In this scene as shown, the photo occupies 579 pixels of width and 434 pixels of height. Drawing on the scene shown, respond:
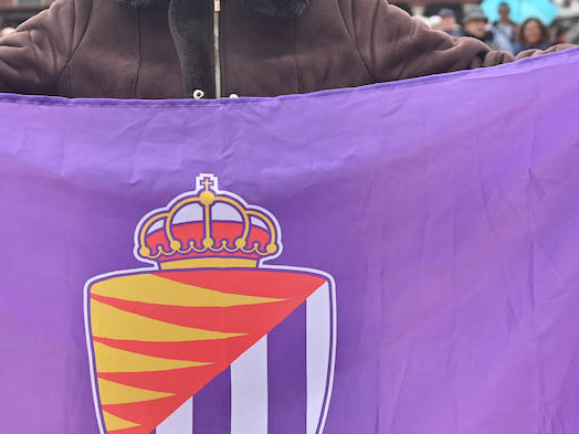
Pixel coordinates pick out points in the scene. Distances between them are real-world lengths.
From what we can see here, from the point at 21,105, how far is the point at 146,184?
0.30 metres

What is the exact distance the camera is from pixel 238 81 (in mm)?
2218

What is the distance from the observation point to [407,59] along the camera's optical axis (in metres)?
2.30

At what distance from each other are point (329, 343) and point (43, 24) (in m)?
0.92

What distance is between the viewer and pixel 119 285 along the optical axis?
195 centimetres

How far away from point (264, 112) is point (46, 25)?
585mm

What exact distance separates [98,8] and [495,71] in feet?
2.70

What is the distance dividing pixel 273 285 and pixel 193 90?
1.59ft

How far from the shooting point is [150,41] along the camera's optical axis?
2.26 meters

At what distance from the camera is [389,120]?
6.72 feet

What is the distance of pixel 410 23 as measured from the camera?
2327 millimetres

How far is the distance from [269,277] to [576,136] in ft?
2.15

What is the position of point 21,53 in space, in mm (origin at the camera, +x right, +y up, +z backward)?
(-550, 336, -2236)

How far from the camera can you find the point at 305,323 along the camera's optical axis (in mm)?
1951

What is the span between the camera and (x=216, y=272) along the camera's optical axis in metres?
1.94

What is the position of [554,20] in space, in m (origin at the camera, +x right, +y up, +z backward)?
(3.49, 2.61, -14.68)

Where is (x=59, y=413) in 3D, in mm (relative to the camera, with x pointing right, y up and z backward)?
(-404, -344, -1945)

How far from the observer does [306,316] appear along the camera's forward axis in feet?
6.41
